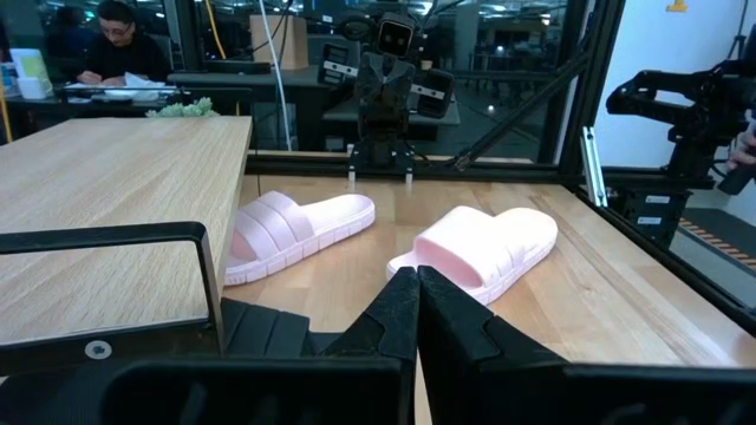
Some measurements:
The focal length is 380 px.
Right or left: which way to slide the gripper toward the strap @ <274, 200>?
left
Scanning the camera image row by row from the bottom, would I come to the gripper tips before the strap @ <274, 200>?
yes
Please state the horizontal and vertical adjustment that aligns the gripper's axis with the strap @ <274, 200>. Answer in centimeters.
left 13.6, then down 7.8
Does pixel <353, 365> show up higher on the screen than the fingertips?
no
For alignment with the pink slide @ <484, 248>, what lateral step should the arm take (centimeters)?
right 9.2
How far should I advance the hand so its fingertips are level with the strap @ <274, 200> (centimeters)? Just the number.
32.8
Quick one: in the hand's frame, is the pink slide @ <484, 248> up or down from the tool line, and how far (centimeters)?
down 10.4
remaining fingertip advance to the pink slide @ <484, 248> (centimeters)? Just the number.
25.1
